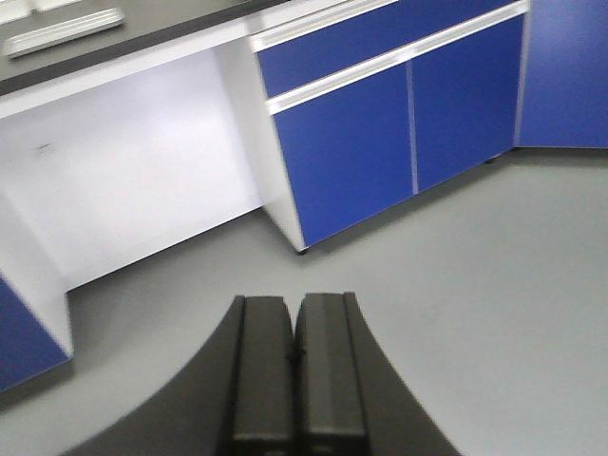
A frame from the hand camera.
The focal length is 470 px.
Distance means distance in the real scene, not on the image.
Distance, pixel 41,19 to pixel 579,53? No need to be exact.
Answer:
roughly 139 centimeters
How far is pixel 579,53 from me, looking through this camera? No need to be exact.
Answer:
Close to 127 centimeters.
Would you say pixel 267,382 lies more than 20 centimeters from where the camera is?
Answer:
Nope
Pixel 256,237 from pixel 267,382, distance? No need to be exact.
Answer:
Approximately 144 centimeters.
Find which of pixel 335,389 and pixel 560,341 lies farther from the camera.
Answer:
It would be pixel 560,341.
I need the actual distance from pixel 335,389 to pixel 402,234, not the on-screen one. No need to be exact.
Answer:
Straight line: 135 centimeters.
For this image, is pixel 256,237 less than 100 centimeters away from the camera?
Answer:
Nope
